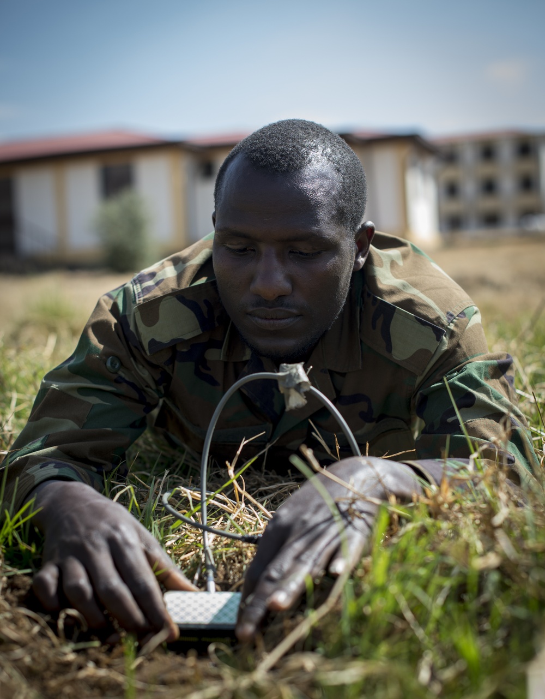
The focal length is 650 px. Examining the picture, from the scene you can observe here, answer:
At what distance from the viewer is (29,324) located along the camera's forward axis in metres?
6.34

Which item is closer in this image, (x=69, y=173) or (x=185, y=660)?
(x=185, y=660)

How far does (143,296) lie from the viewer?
8.51 ft

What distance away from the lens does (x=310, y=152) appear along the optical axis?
2.37 meters

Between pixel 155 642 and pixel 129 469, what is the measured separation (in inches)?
42.2

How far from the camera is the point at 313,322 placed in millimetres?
2344

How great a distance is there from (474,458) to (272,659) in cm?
86

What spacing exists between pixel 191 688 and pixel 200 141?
942 inches

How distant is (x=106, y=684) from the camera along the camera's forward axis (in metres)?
1.33

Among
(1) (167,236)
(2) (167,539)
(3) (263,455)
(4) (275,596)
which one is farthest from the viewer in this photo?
(1) (167,236)

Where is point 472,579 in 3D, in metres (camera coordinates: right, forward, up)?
(0.41, 1.33, -0.47)

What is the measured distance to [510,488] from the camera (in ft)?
5.58

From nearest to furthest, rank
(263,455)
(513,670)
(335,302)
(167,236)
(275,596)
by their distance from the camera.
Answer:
(513,670) → (275,596) → (335,302) → (263,455) → (167,236)

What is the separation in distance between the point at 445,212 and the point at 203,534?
53.7 m

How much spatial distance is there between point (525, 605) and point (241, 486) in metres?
1.45

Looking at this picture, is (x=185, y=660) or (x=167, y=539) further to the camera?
(x=167, y=539)

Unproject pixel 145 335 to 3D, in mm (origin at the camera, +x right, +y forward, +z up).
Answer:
(-492, 2529, 55)

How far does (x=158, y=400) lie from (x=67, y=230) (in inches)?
811

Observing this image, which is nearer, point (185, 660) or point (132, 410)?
point (185, 660)

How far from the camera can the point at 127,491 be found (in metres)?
2.37

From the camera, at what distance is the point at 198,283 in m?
2.68

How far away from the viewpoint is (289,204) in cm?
222

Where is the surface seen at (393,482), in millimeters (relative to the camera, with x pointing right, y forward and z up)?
(312, 1674, -341)
